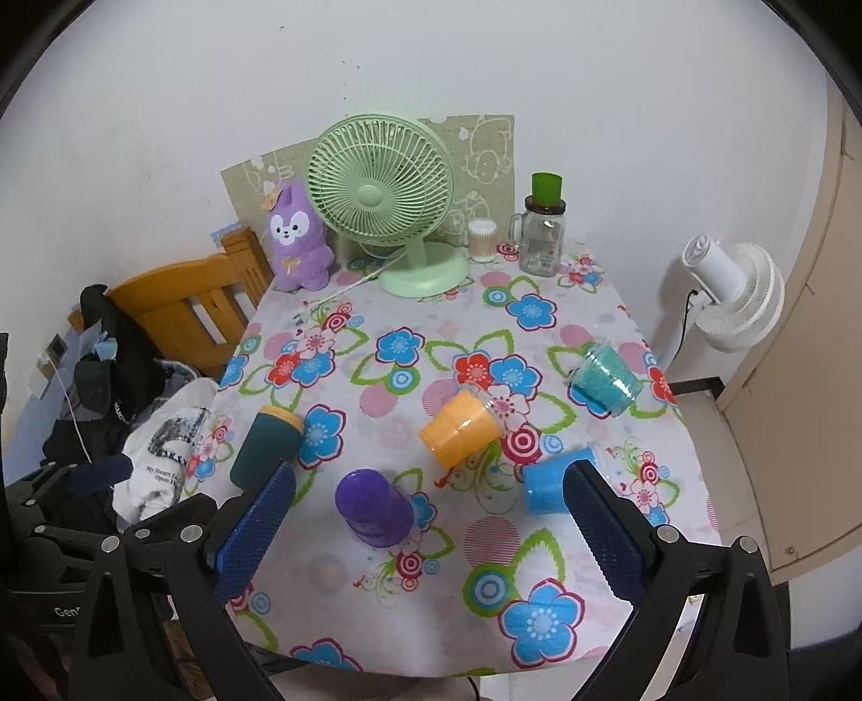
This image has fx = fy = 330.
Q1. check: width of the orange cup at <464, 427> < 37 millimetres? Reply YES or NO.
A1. NO

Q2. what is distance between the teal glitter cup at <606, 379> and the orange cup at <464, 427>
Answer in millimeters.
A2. 184

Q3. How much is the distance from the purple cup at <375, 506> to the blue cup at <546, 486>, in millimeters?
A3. 159

